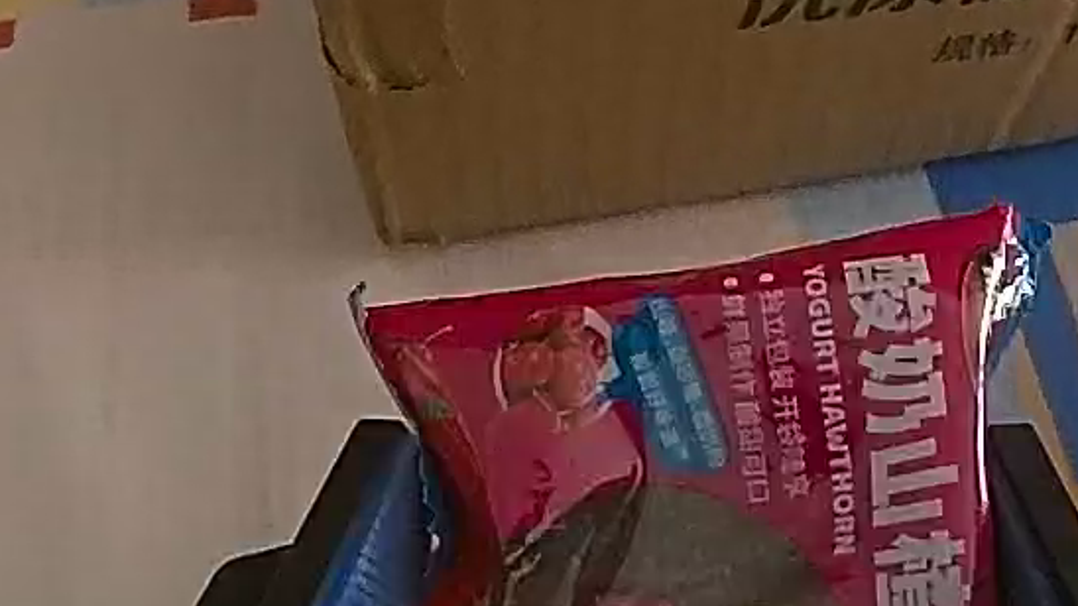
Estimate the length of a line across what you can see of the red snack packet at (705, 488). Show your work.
Real span ≈ 5.3 cm
Edge pixels: (440, 506), (983, 471)
Span in the image = √((983 − 440)² + (506 − 471)²) = 544 px
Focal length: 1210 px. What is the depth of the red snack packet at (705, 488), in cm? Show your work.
Depth = focal length × real span / span in the image = 1210 × 5.3 / 544 = 11.8 cm
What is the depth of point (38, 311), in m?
0.178
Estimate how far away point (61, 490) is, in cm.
16.2
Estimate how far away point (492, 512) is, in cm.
11.3
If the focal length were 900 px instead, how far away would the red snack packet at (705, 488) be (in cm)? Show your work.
Depth = focal length × real span / span in the image = 900 × 5.3 / 544 = 8.8 cm
